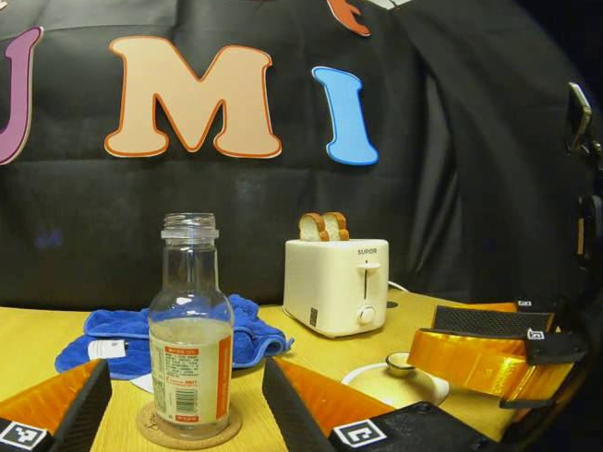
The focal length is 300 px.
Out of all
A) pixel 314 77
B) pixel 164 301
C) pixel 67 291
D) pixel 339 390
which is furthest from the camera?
pixel 314 77

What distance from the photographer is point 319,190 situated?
61.8 cm

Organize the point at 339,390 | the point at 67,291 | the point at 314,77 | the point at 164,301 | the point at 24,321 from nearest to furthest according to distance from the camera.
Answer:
the point at 339,390 → the point at 164,301 → the point at 24,321 → the point at 67,291 → the point at 314,77

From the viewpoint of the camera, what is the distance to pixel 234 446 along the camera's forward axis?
0.552 ft

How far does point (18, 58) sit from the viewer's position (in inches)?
10.22

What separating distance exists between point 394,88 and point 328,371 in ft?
2.545

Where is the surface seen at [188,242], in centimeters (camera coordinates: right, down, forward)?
(-6.9, 1.1, 17.2)

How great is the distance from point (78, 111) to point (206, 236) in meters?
0.464

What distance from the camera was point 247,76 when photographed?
1.744ft

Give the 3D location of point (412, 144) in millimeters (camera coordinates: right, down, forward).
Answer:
(315, -238, 733)

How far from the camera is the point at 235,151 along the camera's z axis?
0.523 meters

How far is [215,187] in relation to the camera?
51.2cm

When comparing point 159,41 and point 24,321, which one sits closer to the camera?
point 24,321

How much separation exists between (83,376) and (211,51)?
0.646 meters

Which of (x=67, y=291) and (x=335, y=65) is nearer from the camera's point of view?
(x=67, y=291)

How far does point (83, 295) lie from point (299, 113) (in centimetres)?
60.7

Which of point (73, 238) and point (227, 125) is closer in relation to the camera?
point (73, 238)

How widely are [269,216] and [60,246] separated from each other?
0.399m

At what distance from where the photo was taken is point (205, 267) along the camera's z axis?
0.580 ft

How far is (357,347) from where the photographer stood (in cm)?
38.3

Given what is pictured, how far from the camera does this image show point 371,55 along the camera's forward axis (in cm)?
70.8

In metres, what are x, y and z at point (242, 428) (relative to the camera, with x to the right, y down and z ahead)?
(-0.030, 0.193, 0.194)

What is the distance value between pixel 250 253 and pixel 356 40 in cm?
74.0
